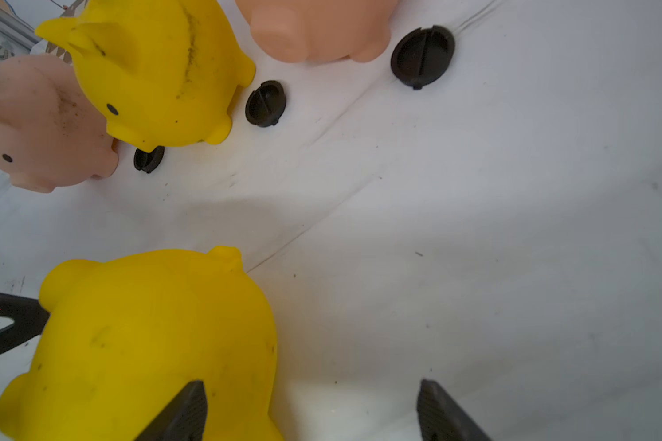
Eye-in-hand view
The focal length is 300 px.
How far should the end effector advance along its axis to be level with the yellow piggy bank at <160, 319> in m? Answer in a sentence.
The remaining forward travel before the fingers are even with the yellow piggy bank at <160, 319> is 0.024 m.
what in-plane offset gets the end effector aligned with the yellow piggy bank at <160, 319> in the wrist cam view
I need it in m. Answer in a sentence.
For a straight-on approach to the yellow piggy bank at <160, 319>, shift the end effector 0.057 m to the left and 0.010 m up.
